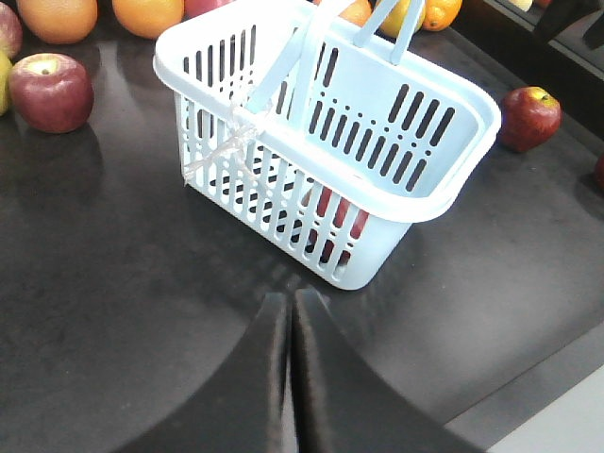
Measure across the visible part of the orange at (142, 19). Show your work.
True span: about 8.4 cm
Opposite edges: (117, 19), (181, 19)
Span in pixels = 181 - 117 = 64 px
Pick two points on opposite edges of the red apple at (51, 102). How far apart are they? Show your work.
True span: about 8.3 cm
Opposite edges: (51, 53), (51, 132)
Span in pixels = 132 - 53 = 79 px
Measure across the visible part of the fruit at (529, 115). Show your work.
True span: about 8.0 cm
Opposite edges: (529, 86), (529, 148)
Span in pixels = 148 - 86 = 62 px
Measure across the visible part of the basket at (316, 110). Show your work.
True span: about 25.1 cm
Opposite edges: (216, 203), (415, 20)
Span in pixels = sqrt((415 - 216)^2 + (203 - 20)^2) = 270 px
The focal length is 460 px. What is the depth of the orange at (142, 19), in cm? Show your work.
Distance = focal length * true span / span in pixels = 460 * 8.4 / 64 = 60.4 cm
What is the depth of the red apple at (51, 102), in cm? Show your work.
Distance = focal length * true span / span in pixels = 460 * 8.3 / 79 = 48.3 cm
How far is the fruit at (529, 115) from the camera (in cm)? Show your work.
Distance = focal length * true span / span in pixels = 460 * 8.0 / 62 = 59.4 cm
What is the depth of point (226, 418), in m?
0.07
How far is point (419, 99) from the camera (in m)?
0.58
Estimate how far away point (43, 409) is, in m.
0.34
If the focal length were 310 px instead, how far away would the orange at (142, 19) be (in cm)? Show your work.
Distance = focal length * true span / span in pixels = 310 * 8.4 / 64 = 40.7 cm
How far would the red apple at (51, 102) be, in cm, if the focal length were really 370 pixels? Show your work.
Distance = focal length * true span / span in pixels = 370 * 8.3 / 79 = 38.9 cm
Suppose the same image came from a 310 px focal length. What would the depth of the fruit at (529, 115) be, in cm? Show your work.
Distance = focal length * true span / span in pixels = 310 * 8.0 / 62 = 40.0 cm
